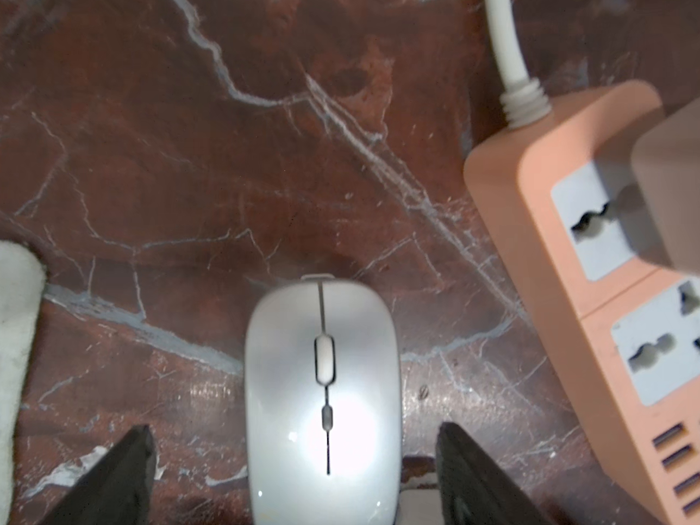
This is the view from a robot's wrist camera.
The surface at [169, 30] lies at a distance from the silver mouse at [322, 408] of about 132 mm.
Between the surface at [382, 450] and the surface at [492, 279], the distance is 75 mm.
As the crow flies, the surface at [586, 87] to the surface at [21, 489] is 266 mm.
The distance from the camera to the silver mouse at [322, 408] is 128 mm.
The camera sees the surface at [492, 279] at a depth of 158 mm.
